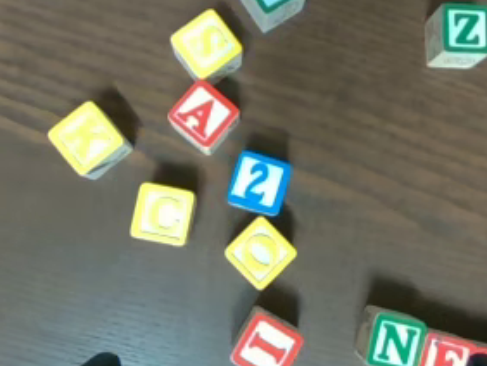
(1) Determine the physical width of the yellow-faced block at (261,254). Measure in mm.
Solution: approx. 30 mm
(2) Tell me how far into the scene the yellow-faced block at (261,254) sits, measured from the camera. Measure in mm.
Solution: approx. 307 mm
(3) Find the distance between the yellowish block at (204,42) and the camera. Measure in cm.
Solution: approx. 31.2 cm
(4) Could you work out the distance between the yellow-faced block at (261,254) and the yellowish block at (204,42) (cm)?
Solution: approx. 12.2 cm
